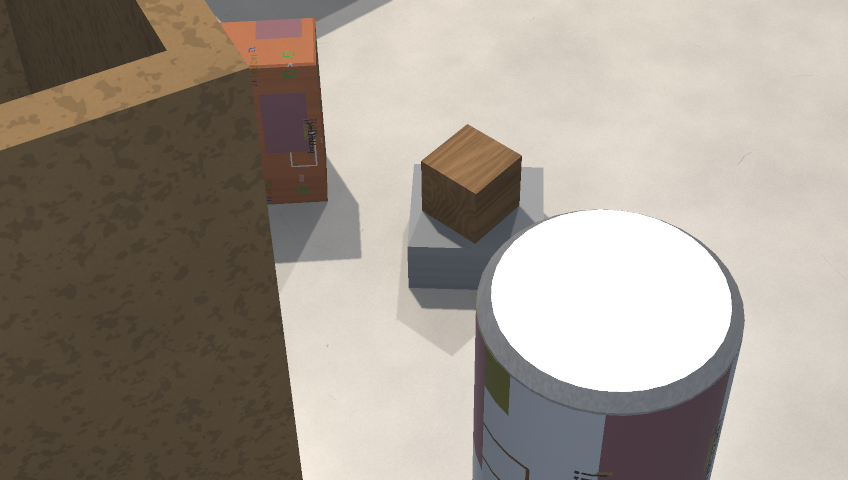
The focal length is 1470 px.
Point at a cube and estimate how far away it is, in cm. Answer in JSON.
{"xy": [471, 183], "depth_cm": 52.2}
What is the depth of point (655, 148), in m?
0.603
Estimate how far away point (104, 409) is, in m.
0.354
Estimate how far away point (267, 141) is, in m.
0.558
